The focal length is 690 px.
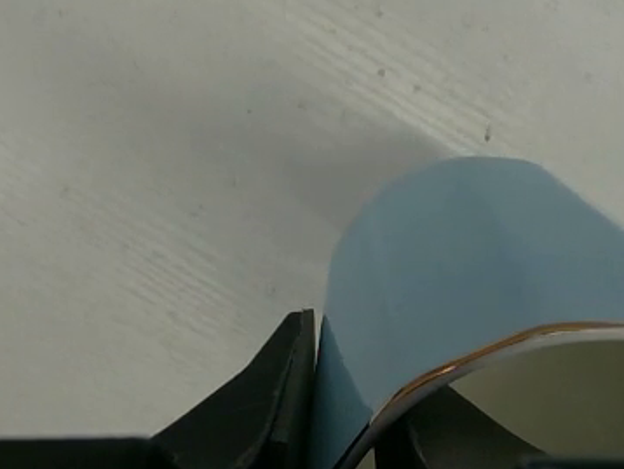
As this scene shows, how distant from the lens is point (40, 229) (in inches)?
9.28

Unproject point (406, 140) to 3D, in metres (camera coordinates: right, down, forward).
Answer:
(0.033, -0.032, 0.233)

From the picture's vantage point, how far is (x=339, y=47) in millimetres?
225

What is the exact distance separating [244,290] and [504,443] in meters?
0.173

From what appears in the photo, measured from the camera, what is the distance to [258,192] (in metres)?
0.235

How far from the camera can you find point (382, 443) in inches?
3.65

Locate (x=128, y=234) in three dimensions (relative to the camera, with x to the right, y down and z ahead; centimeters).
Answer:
(-6.3, 0.0, 23.7)

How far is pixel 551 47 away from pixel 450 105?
3.9 cm

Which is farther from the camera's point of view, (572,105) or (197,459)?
(572,105)

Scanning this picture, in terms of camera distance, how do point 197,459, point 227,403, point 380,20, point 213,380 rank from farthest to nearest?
point 213,380 → point 380,20 → point 227,403 → point 197,459

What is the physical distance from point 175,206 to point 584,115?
145mm

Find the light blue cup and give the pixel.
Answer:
(506, 250)

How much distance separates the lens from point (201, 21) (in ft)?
0.727

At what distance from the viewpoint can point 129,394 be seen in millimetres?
251

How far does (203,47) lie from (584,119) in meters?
0.132

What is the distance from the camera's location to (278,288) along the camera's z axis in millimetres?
243

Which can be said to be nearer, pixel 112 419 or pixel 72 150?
pixel 72 150

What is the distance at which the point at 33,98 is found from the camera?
0.226 meters
